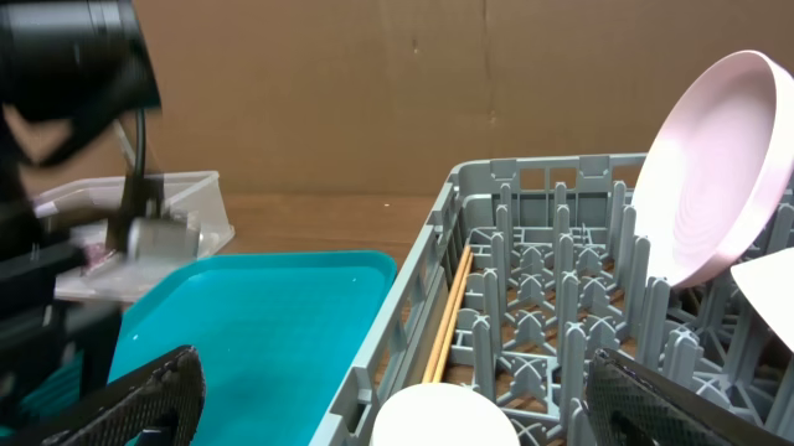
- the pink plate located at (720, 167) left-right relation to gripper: right
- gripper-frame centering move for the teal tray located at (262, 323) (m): 0.14 left / 0.20 down
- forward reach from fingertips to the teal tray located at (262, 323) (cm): 26
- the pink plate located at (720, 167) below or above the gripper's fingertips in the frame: above
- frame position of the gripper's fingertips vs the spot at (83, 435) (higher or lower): higher
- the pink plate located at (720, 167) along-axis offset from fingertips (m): 0.22
